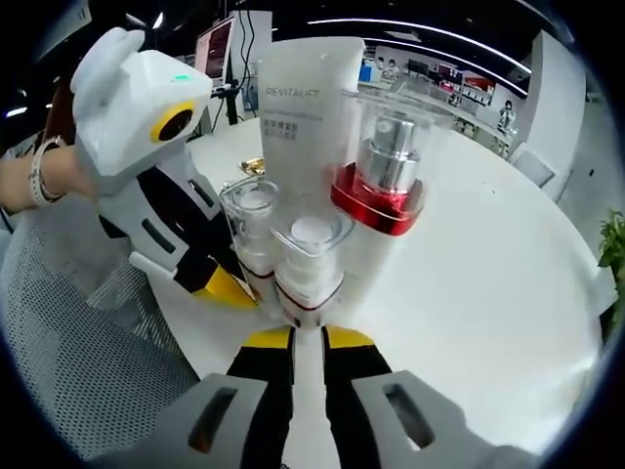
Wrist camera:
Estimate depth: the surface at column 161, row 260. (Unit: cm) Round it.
9

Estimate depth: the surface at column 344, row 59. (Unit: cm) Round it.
6

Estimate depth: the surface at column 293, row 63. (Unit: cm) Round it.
7

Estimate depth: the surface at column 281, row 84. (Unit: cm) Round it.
8

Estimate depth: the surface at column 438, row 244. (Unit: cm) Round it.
23

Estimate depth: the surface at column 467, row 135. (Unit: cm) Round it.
291

